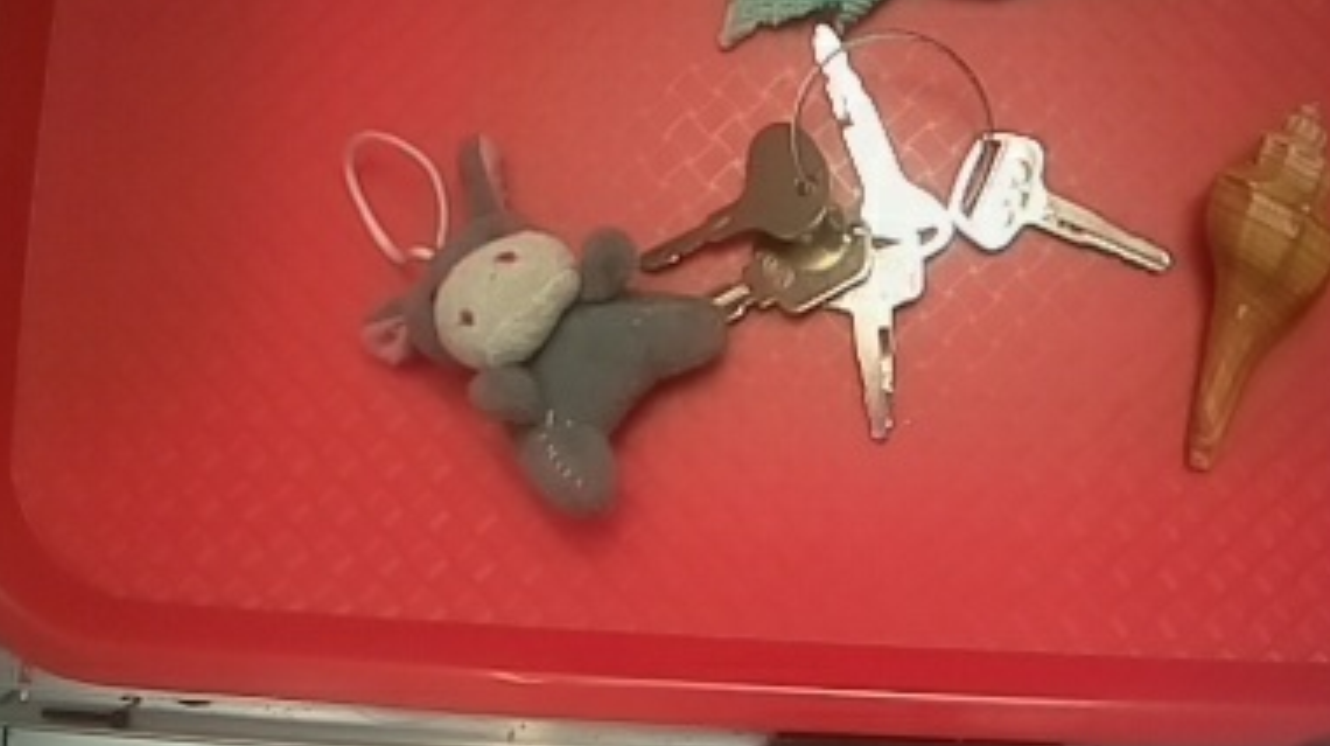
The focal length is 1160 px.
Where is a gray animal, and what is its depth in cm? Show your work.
Position in the image: (561, 348)
Opposite edges: (478, 408), (607, 229)
Size in the image = √((607 − 478)² + (408 − 229)²) = 221 px
Physical size ≈ 5.0 cm
Distance from the camera = focal length × physical size ÷ size in the image = 1160 × 5.0 ÷ 221 = 26.2 cm
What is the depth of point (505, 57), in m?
0.291
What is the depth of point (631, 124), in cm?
28.9
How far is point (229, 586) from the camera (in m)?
0.285
